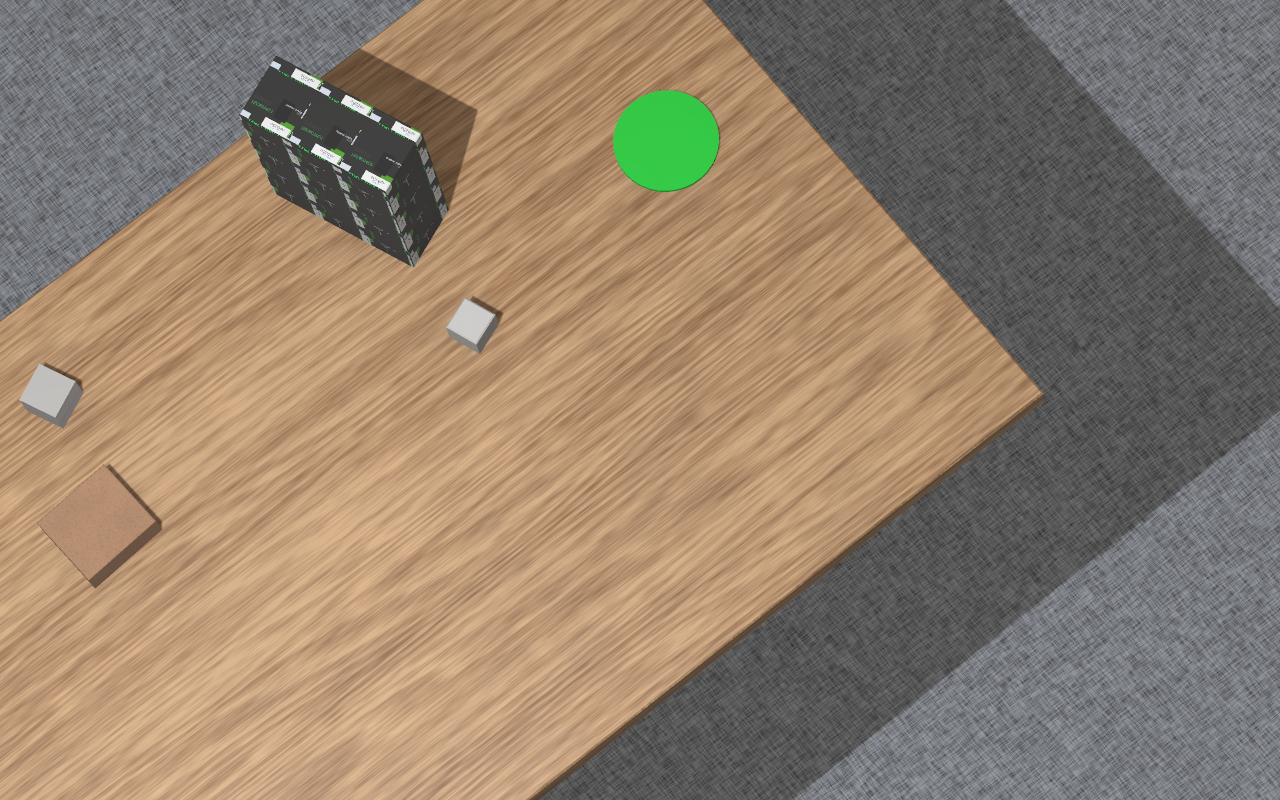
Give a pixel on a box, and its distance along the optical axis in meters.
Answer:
(345,161), 3.684 meters

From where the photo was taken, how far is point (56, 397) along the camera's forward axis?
150.71 inches

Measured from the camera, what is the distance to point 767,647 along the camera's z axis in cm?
471.0

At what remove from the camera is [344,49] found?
194.29 inches

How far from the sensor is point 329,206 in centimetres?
383.5

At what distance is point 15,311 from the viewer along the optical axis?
3.892 meters

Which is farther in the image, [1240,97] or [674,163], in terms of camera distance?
[1240,97]

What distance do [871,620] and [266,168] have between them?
1149 millimetres

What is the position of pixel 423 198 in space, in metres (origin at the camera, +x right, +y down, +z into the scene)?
(-0.192, -0.178, 3.794)

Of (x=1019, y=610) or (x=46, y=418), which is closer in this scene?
(x=46, y=418)

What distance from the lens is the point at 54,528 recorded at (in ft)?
12.466

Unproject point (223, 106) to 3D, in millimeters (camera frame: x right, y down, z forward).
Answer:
(-479, -337, 4926)

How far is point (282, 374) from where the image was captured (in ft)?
12.661

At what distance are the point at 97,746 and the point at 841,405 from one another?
2.375ft

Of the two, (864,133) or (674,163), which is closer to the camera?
(674,163)

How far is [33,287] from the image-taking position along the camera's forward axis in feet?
16.014

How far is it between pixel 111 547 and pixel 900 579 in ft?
3.933

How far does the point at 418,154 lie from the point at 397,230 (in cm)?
9.4
